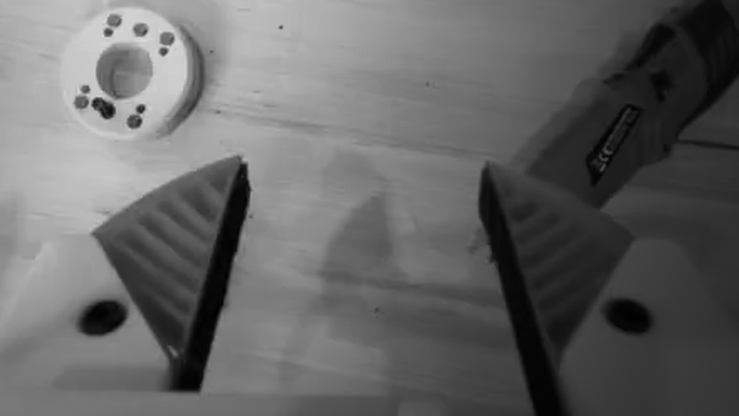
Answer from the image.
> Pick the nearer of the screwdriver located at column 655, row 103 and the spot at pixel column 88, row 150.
the screwdriver located at column 655, row 103
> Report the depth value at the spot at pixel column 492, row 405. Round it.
about 38 cm
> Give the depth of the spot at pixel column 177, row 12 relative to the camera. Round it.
about 41 cm
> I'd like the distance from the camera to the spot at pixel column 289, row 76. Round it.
about 40 cm
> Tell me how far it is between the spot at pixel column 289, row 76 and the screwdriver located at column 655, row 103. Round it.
about 22 cm
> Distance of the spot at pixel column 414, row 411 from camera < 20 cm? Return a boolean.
false
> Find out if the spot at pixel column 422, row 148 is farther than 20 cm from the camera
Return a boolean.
true
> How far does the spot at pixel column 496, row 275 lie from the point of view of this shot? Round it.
about 39 cm
